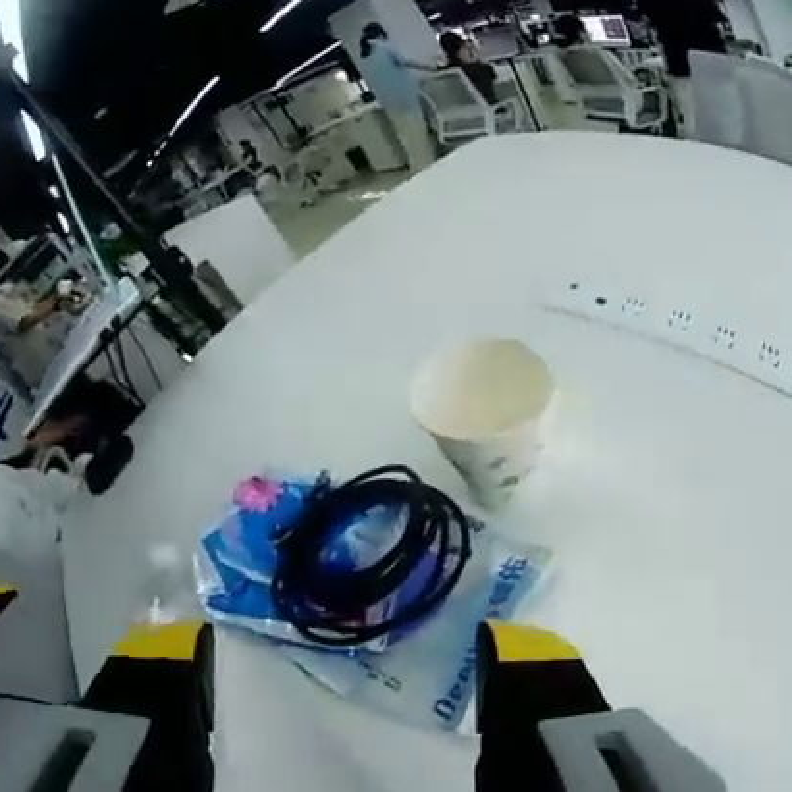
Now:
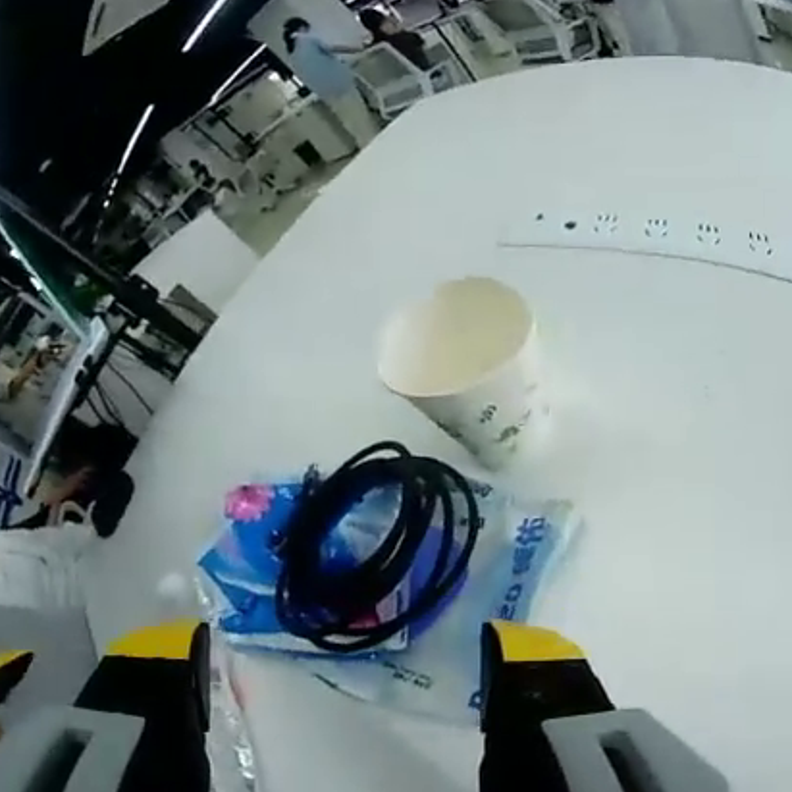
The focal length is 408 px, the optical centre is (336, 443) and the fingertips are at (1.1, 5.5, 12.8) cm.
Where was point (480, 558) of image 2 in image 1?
[463, 585]
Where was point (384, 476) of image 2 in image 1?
[391, 496]
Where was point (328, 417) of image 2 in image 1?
[345, 430]
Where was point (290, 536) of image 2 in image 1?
[293, 533]
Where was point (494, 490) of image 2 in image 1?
[486, 527]
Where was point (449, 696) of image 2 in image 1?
[417, 700]
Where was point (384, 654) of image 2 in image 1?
[362, 653]
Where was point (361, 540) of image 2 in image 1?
[362, 549]
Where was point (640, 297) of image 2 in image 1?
[650, 383]
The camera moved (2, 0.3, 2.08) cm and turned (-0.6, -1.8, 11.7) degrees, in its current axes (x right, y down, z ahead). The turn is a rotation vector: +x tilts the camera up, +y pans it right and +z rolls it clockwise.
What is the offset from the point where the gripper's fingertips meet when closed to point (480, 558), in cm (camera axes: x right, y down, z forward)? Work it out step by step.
Same point in image 1: (463, 585)
Lens distortion: too large to triangulate
Depth ~ 18.0 cm
Right of the camera ~ 6.8 cm
Down from the camera ~ 5.5 cm
Offset = (right, down, depth) - fingertips = (6.8, 5.5, 18.0) - (1.1, 5.5, 12.8) = (5.7, 0.0, 5.2) cm
Would closing now pinch that exact spot? no
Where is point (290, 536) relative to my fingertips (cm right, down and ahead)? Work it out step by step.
Same point in image 1: (293, 533)
Lens distortion: small
Corrected for the turn = (293, 533) rotated by (0.6, 1.8, -11.7) degrees = (325, 534)
Shift in x = 325 - 290 = 35 px
Pixels from centre = 325 - 336 = -11 px
Depth = (focal length * move right - pixels from centre * move ahead) / shift = (408 * 2 - (-11) * 2.08) / 35 = (816 - (-22.88)) / 35 = 838.88 / 35 = 24.0 cm
Right of the camera ~ -2.8 cm
Down from the camera ~ 5.6 cm
Offset = (right, down, depth) - fingertips = (-2.8, 5.6, 24.0) - (1.1, 5.5, 12.8) = (-3.9, 0.1, 11.2) cm
Would closing now pinch that exact spot? no
